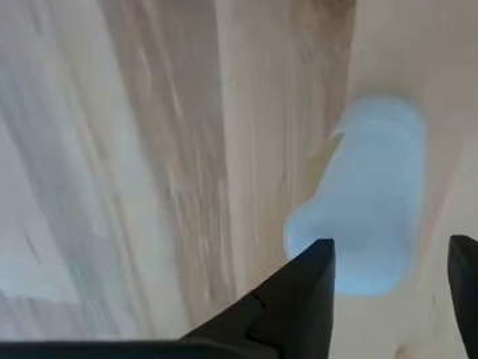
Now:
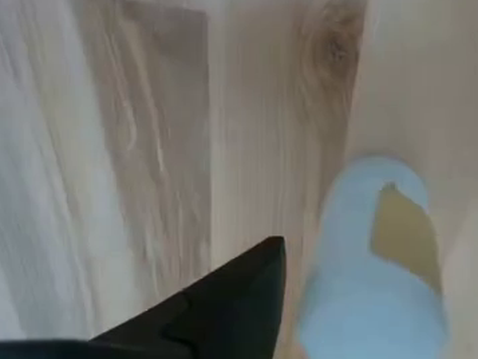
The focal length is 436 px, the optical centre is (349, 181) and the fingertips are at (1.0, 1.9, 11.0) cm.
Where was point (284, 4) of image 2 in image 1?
out of view
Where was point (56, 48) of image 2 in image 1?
out of view
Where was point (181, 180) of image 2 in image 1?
[197, 123]
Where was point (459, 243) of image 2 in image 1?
[454, 175]
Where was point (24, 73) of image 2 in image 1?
[45, 23]
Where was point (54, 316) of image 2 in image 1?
[92, 255]
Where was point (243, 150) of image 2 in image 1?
[252, 92]
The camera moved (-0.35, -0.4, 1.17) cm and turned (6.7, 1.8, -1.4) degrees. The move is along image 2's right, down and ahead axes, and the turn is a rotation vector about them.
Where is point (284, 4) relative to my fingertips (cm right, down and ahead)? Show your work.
Same point in image 1: out of view, so can't triangulate
Depth ~ 12.0 cm
Right of the camera = (x - centre x) * depth / focal length = (284 - 349) * 12.0 / 436 = -1.8 cm
Down from the camera = (y - centre y) * depth / focal length = (4 - 181) * 12.0 / 436 = -4.9 cm
From the fingertips = (right, down, depth) - fingertips = (-1.8, -4.9, 12.0) - (1.0, 1.9, 11.0) = (-2.8, -6.8, 1.0) cm
Between the fingers? no
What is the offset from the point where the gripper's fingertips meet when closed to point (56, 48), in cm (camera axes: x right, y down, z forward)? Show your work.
Same point in image 1: out of view, so can't triangulate
Depth ~ 13.1 cm
Right of the camera = (x - centre x) * depth / focal length = (56 - 349) * 13.1 / 436 = -8.8 cm
Down from the camera = (y - centre y) * depth / focal length = (48 - 181) * 13.1 / 436 = -4.0 cm
From the fingertips = (right, down, depth) - fingertips = (-8.8, -4.0, 13.1) - (1.0, 1.9, 11.0) = (-9.8, -5.9, 2.1) cm
Between the fingers? no
